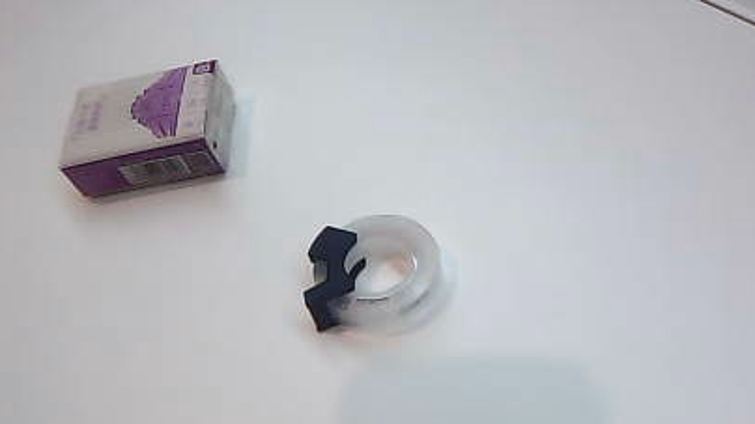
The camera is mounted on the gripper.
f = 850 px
Along whichever side is longest, how long is the purple-and-white box at <148, 131> in millimetres? Reply in plain English.
Probably 82 millimeters.
Out of the black clip at <329, 275> and the purple-and-white box at <148, 131>, which one is the farther away? Reply in plain English.
That would be the purple-and-white box.
